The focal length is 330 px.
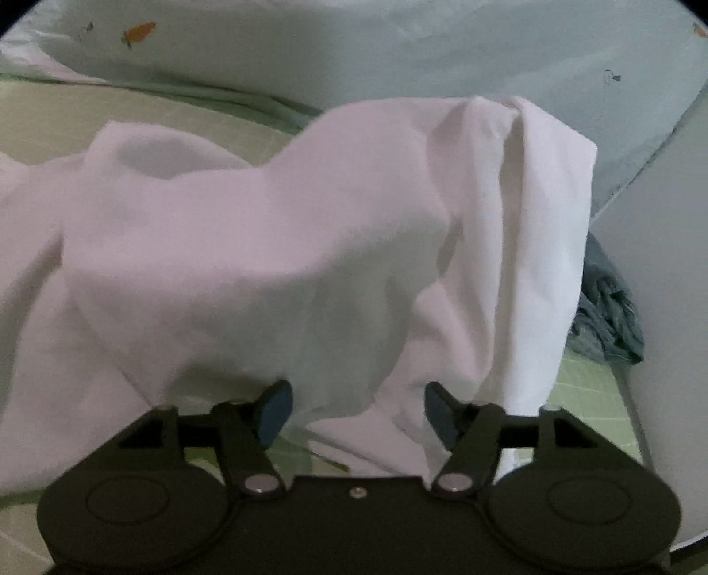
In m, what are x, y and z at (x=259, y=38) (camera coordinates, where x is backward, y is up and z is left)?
(-0.340, 0.383, 0.145)

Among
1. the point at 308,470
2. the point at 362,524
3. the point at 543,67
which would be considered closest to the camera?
the point at 362,524

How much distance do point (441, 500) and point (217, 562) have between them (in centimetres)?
4.0

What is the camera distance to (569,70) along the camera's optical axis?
1.121ft

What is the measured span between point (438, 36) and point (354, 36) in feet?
0.372

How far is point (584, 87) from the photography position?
0.361 m

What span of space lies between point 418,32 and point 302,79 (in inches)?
7.27

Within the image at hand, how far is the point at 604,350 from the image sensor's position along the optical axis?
1.425 feet

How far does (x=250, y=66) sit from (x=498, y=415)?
0.532 m

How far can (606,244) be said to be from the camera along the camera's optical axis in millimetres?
586

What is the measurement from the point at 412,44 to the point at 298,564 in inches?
19.65

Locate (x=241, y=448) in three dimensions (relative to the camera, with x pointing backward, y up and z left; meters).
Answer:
(-0.067, -0.033, 0.027)

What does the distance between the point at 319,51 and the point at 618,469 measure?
51.6 centimetres

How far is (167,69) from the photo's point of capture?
0.357 metres

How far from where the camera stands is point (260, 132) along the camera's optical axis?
42.6 cm

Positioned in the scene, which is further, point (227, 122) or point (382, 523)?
point (227, 122)

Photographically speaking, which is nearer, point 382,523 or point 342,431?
point 382,523

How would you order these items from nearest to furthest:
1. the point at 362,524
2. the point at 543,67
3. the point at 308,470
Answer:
1. the point at 362,524
2. the point at 308,470
3. the point at 543,67

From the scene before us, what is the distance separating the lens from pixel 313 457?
17.5 centimetres

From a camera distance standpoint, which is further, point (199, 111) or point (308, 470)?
point (199, 111)

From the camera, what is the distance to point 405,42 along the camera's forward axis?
1.101 feet

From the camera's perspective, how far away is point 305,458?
17.2cm

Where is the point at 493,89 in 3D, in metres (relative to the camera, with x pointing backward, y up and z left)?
(-0.390, 0.326, -0.201)
